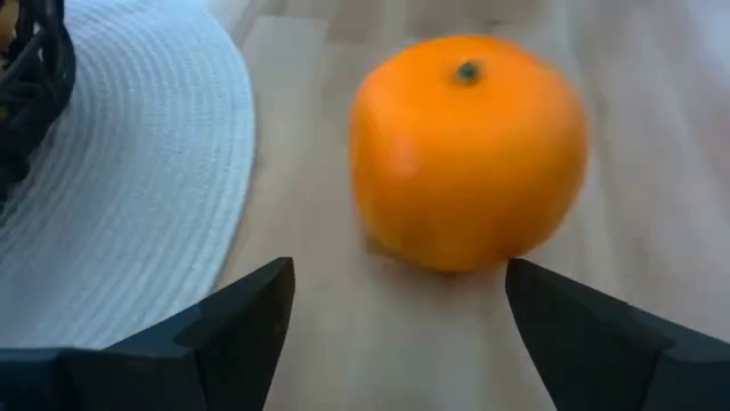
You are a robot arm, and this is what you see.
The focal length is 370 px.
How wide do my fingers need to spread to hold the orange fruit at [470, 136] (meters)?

The span of the orange fruit at [470, 136] from edge to edge is 0.071 meters.

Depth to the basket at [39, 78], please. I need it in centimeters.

The basket at [39, 78] is at a depth of 13.5 centimeters.

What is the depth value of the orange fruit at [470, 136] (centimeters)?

The range from the camera to the orange fruit at [470, 136] is 9.7 centimeters.

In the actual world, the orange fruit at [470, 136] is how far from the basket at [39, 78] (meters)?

In the real scene, the orange fruit at [470, 136] and the basket at [39, 78] are separated by 0.156 meters, point to point.

